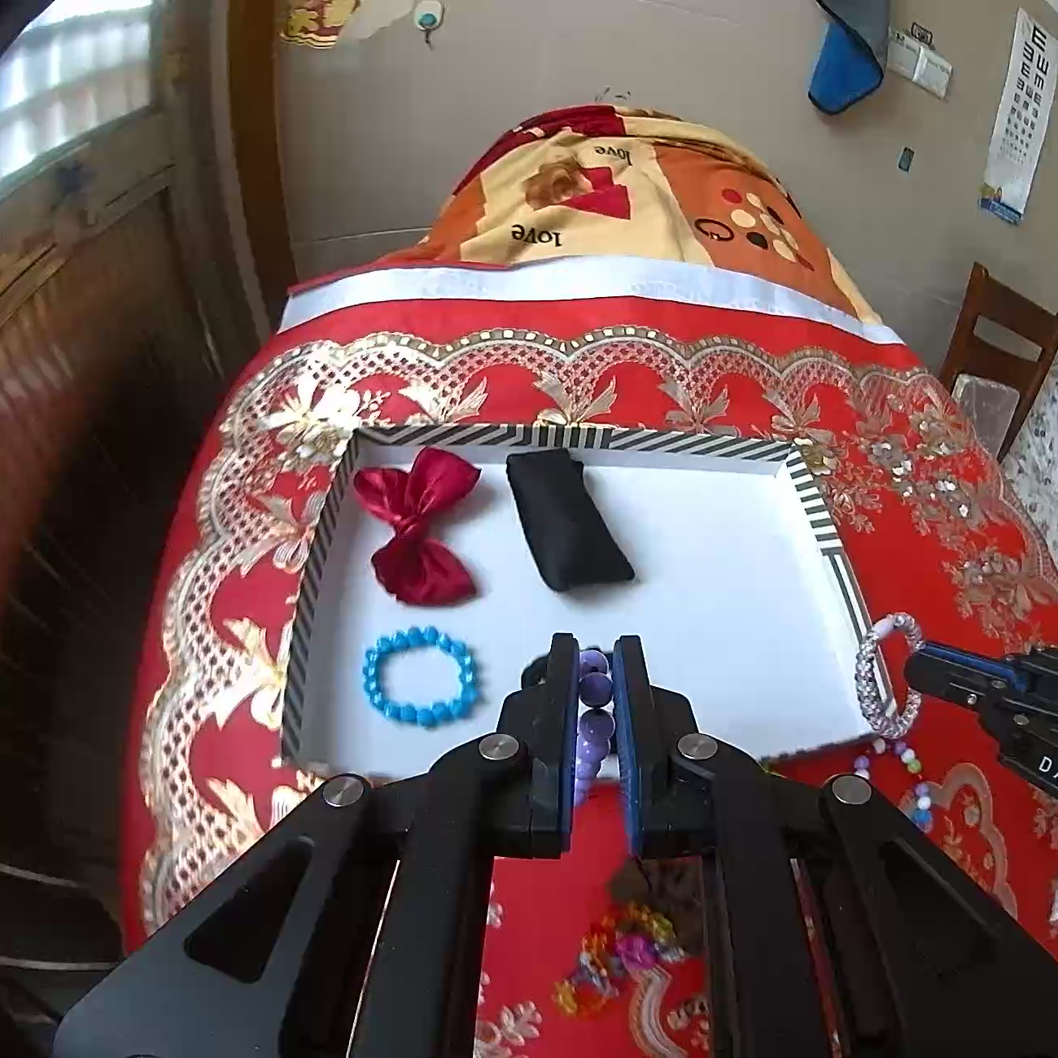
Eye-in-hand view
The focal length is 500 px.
A mislabeled point sits on the wooden chair seen at [1003, 362] although it was supposed to mark the black pouch seen at [565, 521]. Is the mistake an offset to the right or left?
=> Right
In a y-up frame laid over the photo, is the y component of the offset vector from the black pouch seen at [565, 521] toward the wooden chair seen at [1003, 362] positive or negative?
=> Positive
If x-coordinates increased from the right edge toward the left edge, would the wooden chair seen at [1003, 362] have a lower x-coordinate than the black pouch seen at [565, 521]?
=> Yes
After a quarter turn to the left, which edge would the white tray seen at [721, 587] be closer to, the top or bottom?
=> Top
